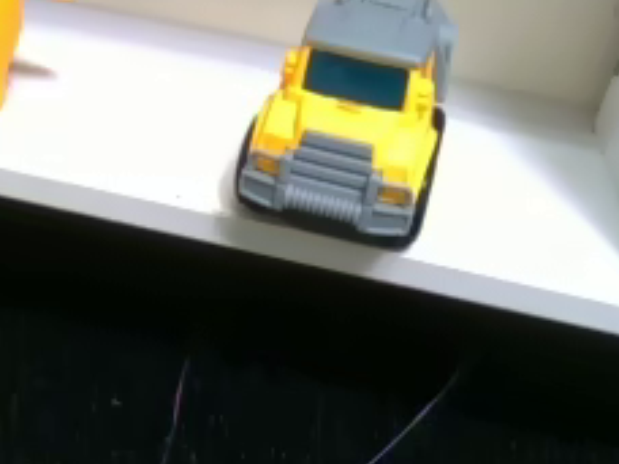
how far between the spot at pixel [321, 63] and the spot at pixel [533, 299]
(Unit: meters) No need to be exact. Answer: 0.10 m
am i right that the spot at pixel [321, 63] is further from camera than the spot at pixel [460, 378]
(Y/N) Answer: N
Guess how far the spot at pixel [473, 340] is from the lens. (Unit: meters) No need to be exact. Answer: 0.44 m
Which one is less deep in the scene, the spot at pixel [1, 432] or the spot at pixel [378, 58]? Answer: the spot at pixel [378, 58]
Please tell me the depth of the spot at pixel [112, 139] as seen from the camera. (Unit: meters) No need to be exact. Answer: 0.33 m
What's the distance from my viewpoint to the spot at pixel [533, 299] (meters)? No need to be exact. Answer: 0.30 m
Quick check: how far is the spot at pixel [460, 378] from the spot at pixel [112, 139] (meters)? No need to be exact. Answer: 0.19 m
